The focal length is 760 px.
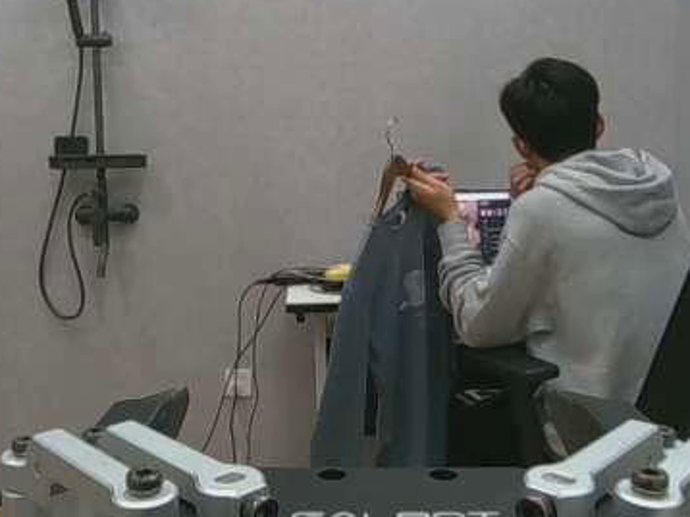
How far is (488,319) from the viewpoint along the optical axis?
4.828 ft

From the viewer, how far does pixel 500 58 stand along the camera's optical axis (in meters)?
2.343

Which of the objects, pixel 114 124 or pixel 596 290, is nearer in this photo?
pixel 596 290

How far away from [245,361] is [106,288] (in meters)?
0.496

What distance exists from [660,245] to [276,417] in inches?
56.21

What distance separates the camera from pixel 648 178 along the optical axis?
4.618ft

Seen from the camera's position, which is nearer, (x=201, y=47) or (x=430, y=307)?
(x=430, y=307)

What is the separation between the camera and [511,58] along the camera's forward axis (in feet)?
7.639

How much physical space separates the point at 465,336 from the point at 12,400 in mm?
1613

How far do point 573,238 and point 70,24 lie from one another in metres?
1.693

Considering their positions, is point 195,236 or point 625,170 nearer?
point 625,170

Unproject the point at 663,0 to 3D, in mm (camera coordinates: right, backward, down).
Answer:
(999, -2340, -807)

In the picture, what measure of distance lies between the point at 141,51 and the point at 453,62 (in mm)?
967

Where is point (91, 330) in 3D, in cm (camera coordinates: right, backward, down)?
(-80.4, -239.8, 22.8)

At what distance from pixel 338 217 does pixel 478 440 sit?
2.960 feet

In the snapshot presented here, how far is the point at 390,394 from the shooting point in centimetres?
153.4

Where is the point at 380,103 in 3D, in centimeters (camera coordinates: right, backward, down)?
(11.2, -234.6, -48.6)

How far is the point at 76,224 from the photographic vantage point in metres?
2.352

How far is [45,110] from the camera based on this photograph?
2.304 meters

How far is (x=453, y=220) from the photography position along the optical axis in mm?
1572

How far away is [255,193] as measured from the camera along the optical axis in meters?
2.366
